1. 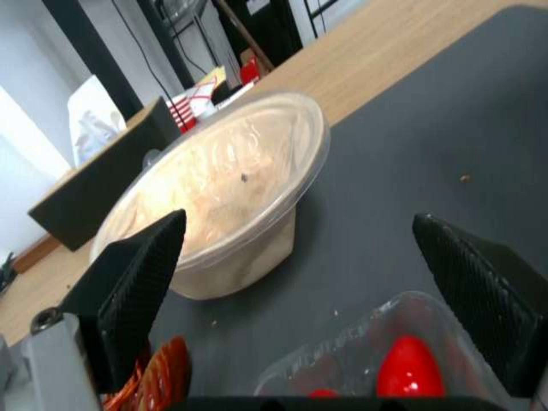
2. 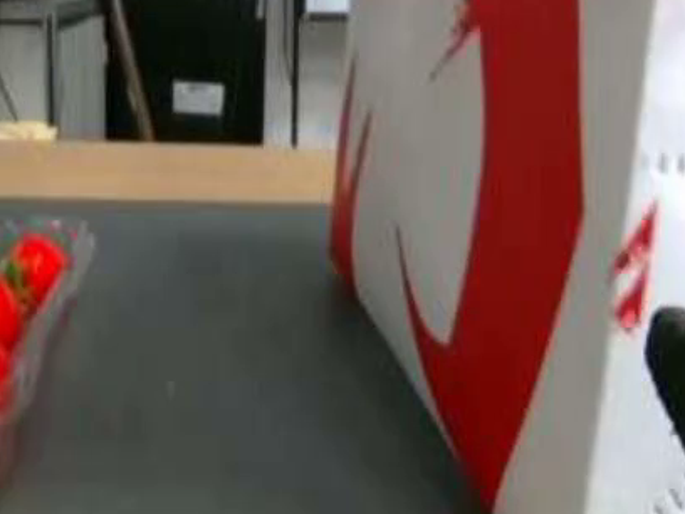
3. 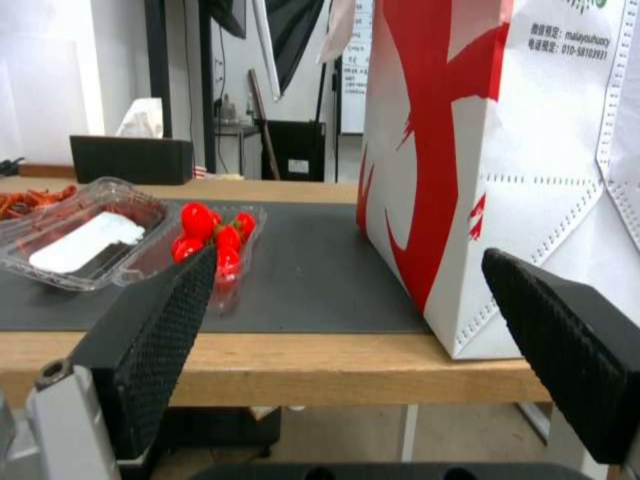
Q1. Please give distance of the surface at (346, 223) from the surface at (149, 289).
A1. approximately 16.2 inches

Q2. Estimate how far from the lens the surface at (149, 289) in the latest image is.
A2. approximately 3.6 inches

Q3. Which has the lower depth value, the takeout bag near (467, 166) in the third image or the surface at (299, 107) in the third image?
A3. the takeout bag near (467, 166) in the third image

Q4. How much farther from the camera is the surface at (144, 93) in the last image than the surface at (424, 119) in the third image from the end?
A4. 28.4 inches

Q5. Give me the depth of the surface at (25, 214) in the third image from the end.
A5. approximately 19.4 inches

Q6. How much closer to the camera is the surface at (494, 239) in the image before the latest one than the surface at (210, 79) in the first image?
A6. 31.2 inches

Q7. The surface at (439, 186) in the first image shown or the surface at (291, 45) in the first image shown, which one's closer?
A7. the surface at (439, 186) in the first image shown

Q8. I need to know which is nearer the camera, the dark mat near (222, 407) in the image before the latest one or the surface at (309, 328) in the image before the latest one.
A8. the dark mat near (222, 407) in the image before the latest one

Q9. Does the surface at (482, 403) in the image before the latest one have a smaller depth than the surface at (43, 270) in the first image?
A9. yes

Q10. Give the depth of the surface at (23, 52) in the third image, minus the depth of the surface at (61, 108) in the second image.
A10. -57.4 inches

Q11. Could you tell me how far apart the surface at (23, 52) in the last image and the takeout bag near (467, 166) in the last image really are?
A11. approximately 37.9 inches

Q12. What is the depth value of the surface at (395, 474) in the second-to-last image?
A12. approximately 10.6 inches

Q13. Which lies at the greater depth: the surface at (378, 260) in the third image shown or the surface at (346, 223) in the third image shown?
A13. the surface at (346, 223) in the third image shown

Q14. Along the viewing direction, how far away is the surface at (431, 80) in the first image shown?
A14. approximately 10.1 inches

